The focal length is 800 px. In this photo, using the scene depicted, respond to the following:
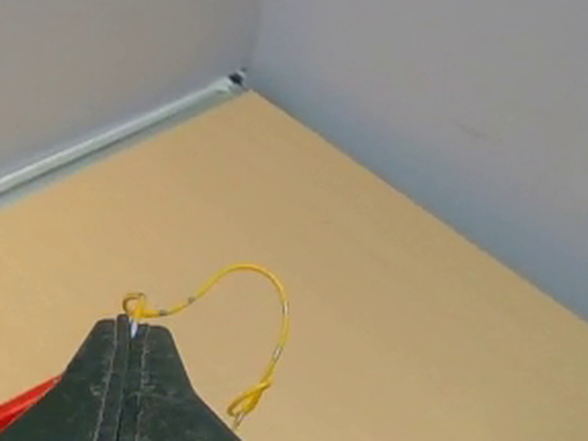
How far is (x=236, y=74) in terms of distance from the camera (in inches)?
35.37

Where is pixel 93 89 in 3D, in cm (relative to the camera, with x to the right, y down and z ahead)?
(-18.3, -12.0, 71.7)

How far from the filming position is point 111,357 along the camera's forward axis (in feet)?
0.389

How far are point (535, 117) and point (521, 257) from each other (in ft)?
0.452

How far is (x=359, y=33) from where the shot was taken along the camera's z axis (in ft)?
2.625

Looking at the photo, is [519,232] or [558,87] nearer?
[558,87]

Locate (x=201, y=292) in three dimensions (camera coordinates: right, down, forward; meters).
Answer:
(-0.076, 0.058, 0.648)

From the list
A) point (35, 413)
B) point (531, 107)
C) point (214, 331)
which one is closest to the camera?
point (35, 413)

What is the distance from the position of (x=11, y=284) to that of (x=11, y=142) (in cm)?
14.0

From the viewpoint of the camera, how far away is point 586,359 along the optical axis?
0.710 metres

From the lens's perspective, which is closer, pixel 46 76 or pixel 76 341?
pixel 76 341

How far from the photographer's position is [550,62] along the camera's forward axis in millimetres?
701

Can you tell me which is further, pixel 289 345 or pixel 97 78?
pixel 97 78

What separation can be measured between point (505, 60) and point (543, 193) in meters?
0.123

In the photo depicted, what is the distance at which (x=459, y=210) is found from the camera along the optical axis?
2.664 feet

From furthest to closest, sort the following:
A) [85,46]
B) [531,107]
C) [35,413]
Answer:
[531,107]
[85,46]
[35,413]

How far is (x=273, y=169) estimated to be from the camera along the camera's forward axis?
0.788m

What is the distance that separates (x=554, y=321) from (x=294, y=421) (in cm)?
27.7

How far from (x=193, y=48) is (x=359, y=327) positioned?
33.1cm

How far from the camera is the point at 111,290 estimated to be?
24.47 inches

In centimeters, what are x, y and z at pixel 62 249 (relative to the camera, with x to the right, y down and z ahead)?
(-19.0, 2.3, 64.0)

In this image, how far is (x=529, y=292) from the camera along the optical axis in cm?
75.3

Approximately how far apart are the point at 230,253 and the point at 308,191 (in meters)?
0.124
